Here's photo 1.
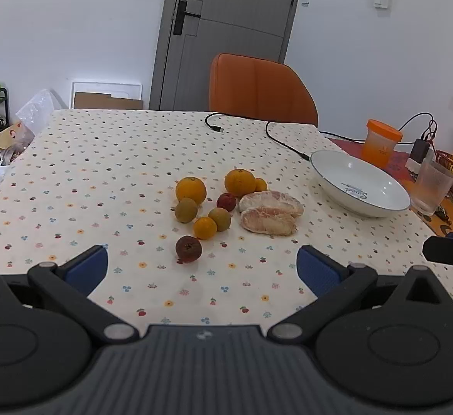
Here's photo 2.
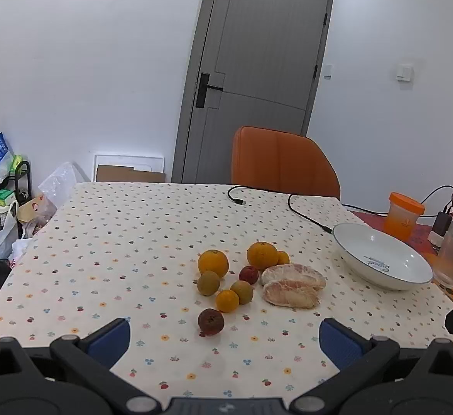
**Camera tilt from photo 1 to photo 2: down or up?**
up

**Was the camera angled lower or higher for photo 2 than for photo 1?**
higher

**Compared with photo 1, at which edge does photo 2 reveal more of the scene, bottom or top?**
top

